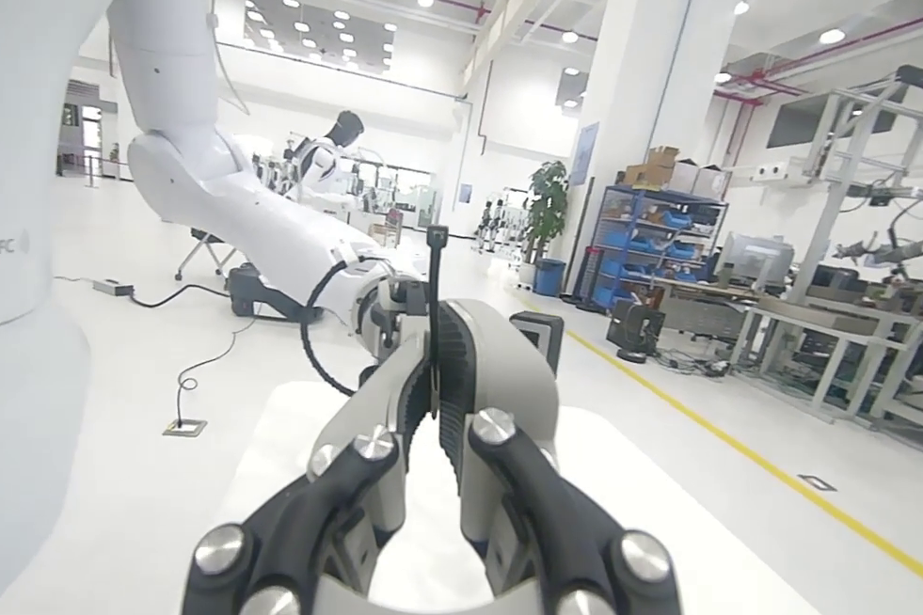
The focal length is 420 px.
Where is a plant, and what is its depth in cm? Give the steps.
Position in the image: (549, 192)
Opposite edges: (543, 253), (551, 162)
Apparent size = √((551 - 543)² + (253 - 162)²) = 91 px
Physical size ≈ 122.0 cm
Distance = focal length · physical size / apparent size = 420 · 122.0 / 91 = 563.1 cm
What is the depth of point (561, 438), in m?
0.670
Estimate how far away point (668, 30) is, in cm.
429.7
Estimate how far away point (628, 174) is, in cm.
448.5
